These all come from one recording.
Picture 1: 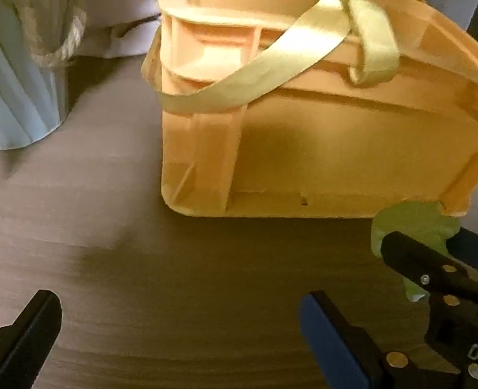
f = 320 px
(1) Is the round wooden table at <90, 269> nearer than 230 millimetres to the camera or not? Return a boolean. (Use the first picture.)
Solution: true
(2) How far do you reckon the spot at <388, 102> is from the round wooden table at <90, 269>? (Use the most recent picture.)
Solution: roughly 201 millimetres
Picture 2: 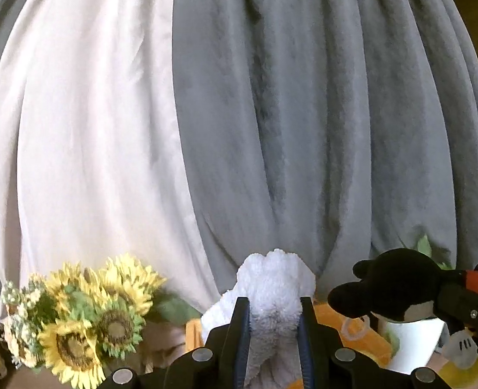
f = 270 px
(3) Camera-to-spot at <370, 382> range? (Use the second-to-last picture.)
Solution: roughly 66 millimetres
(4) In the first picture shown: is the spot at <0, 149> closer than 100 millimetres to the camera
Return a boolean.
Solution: false
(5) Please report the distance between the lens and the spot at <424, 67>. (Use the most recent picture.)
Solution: roughly 391 millimetres
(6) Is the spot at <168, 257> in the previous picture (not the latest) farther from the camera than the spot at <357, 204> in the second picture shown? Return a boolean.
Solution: false
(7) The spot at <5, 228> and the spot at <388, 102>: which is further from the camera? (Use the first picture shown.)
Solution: the spot at <5, 228>
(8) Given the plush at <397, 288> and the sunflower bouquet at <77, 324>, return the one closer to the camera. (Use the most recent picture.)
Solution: the plush
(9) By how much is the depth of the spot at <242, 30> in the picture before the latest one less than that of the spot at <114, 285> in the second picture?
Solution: 229 millimetres
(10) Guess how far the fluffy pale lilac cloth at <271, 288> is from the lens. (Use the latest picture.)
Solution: roughly 117 millimetres
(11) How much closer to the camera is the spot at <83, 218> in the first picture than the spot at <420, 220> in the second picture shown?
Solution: 226 millimetres
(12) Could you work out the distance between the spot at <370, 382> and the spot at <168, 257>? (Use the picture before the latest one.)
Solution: roughly 156 millimetres
